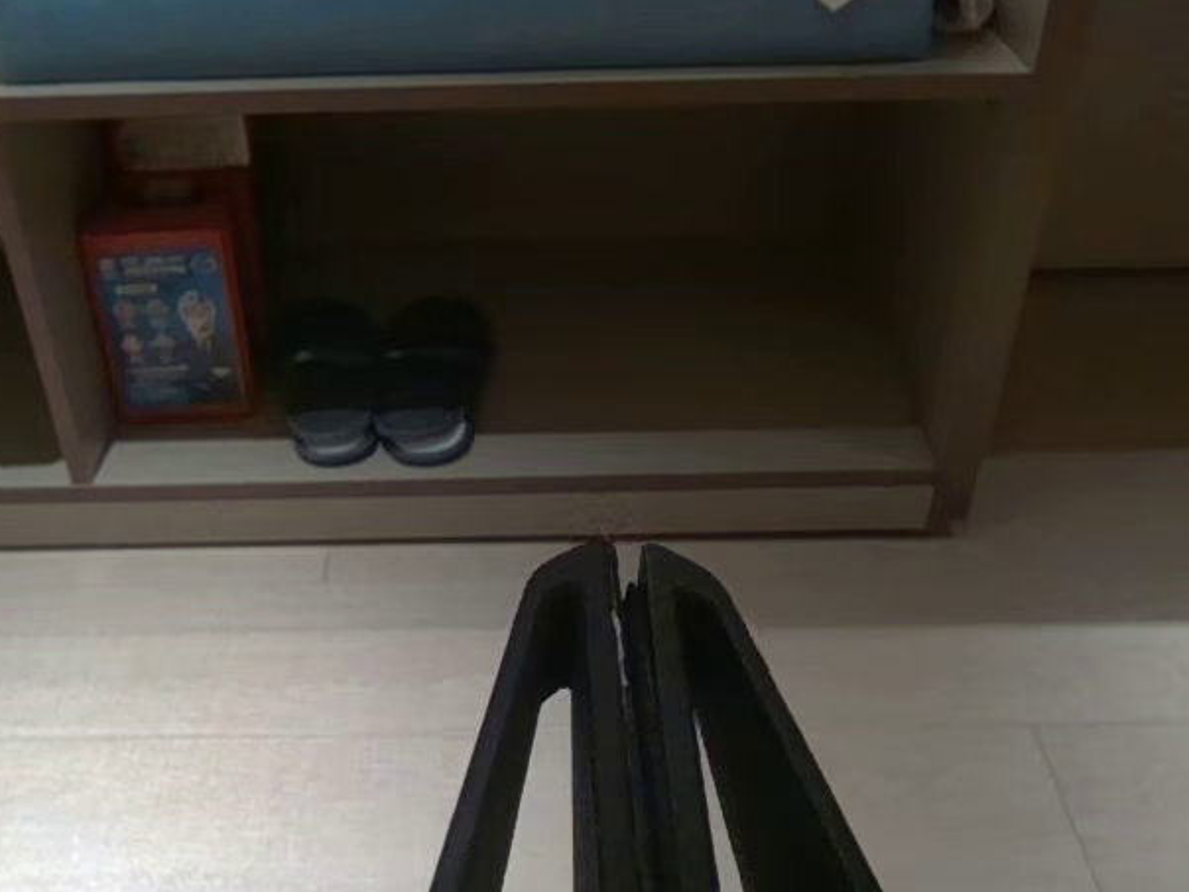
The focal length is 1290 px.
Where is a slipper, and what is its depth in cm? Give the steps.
Location: (439, 331)
Edge pixels: (385, 376), (481, 388)
Span in the image = √((481 - 385)² + (388 - 376)²) = 97 px
Actual span ≈ 9.4 cm
Depth = focal length · actual span / span in the image = 1290 · 9.4 / 97 = 125.0 cm
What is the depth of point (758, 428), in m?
1.238
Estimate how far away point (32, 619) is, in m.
1.160
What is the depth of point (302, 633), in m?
1.142
